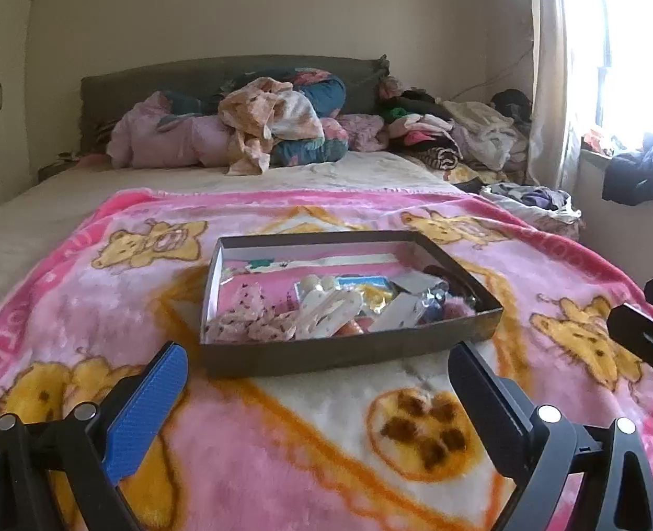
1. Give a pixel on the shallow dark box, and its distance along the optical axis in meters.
(348, 361), 0.273 m
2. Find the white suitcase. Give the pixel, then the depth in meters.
White suitcase not visible
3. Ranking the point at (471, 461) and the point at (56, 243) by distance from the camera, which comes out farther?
point at (56, 243)
